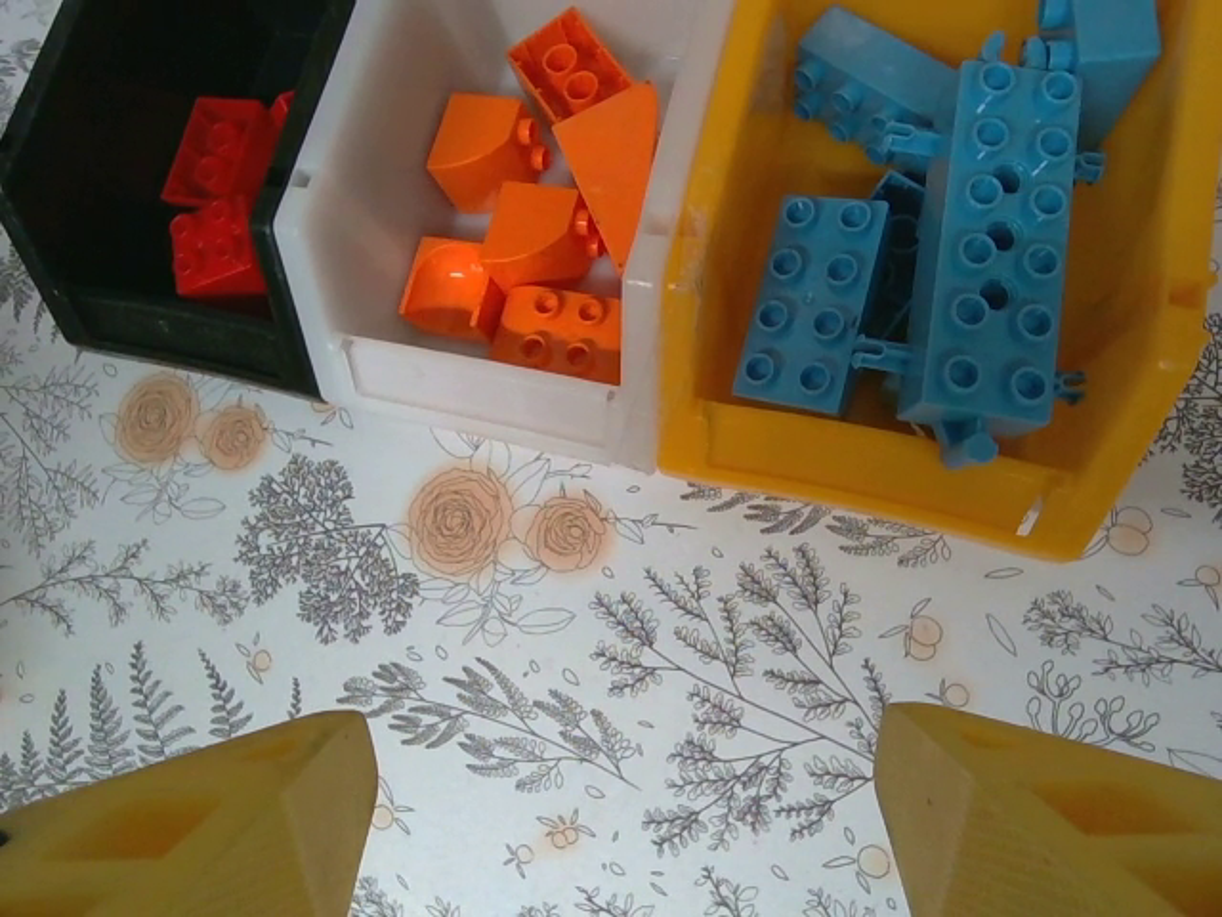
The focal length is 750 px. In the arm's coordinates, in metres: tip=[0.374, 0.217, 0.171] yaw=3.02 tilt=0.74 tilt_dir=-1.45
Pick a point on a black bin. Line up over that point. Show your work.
Black bin: pixel (121, 75)
Where the gripper would land: (728, 696)
Gap right in the image ≈ -0.208 m
Gap up in the image ≈ 0.228 m
Image right, in the arm's axes = (cos(yaw), sin(yaw)) = (cos(3.02), sin(3.02)) = (-0.993, 0.121)
Image up, in the arm's axes = (-sin(yaw), cos(yaw)) = (-0.121, -0.993)
Move = gap right × image right + gap up × image up = -0.208 × (-0.993, 0.121) + 0.228 × (-0.121, -0.993) = (0.179, -0.252) m
New position = tip + move = (0.374, 0.217) + (0.179, -0.252) = (0.553, -0.035) m
Length of the move = √(0.179² + (-0.252)²) = 0.309 m
Already lined up (within 0.02 m)? 0.309 ≥ 0.02, so no
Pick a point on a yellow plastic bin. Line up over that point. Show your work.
Yellow plastic bin: pixel (1142, 224)
Where the gripper would land: (728, 696)
Gap right in the image ≈ 0.113 m
Gap up in the image ≈ 0.111 m
Image right, in the arm's axes = (cos(yaw), sin(yaw)) = (cos(3.02), sin(3.02)) = (-0.993, 0.121)
Image up, in the arm's axes = (-sin(yaw), cos(yaw)) = (-0.121, -0.993)
Move = gap right × image right + gap up × image up = 0.113 × (-0.993, 0.121) + 0.111 × (-0.121, -0.993) = (-0.126, -0.097) m
New position = tip + move = (0.374, 0.217) + (-0.126, -0.097) = (0.248, 0.120) m
Length of the move = √((-0.126)² + (-0.097)²) = 0.159 m
Already lined up (within 0.02 m)? 0.159 ≥ 0.02, so no
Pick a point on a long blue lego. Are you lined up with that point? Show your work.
Long blue lego: pixel (825, 258)
Where the gripper would land: (728, 696)
Gap right in the image ≈ 0.040 m
Gap up in the image ≈ 0.122 m
Image right, in the arm's axes = (cos(yaw), sin(yaw)) = (cos(3.02), sin(3.02)) = (-0.993, 0.121)
Image up, in the arm's axes = (-sin(yaw), cos(yaw)) = (-0.121, -0.993)
Move = gap right × image right + gap up × image up = 0.040 × (-0.993, 0.121) + 0.122 × (-0.121, -0.993) = (-0.054, -0.116) m
New position = tip + move = (0.374, 0.217) + (-0.054, -0.116) = (0.320, 0.101) m
Length of the move = √((-0.054)² + (-0.116)²) = 0.128 m
Lined up (within 0.02 m)? 0.128 ≥ 0.02, so no
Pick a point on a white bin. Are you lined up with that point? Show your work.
White bin: pixel (358, 209)
Where the gripper would land: (728, 696)
Gap right in the image ≈ -0.105 m
Gap up in the image ≈ 0.154 m
Image right, in the arm's axes = (cos(yaw), sin(yaw)) = (cos(3.02), sin(3.02)) = (-0.993, 0.121)
Image up, in the arm's axes = (-sin(yaw), cos(yaw)) = (-0.121, -0.993)
Move = gap right × image right + gap up × image up = -0.105 × (-0.993, 0.121) + 0.154 × (-0.121, -0.993) = (0.086, -0.166) m
New position = tip + move = (0.374, 0.217) + (0.086, -0.166) = (0.460, 0.051) m
Length of the move = √(0.086² + (-0.166)²) = 0.187 m
Lined up (within 0.02 m)? 0.187 ≥ 0.02, so no
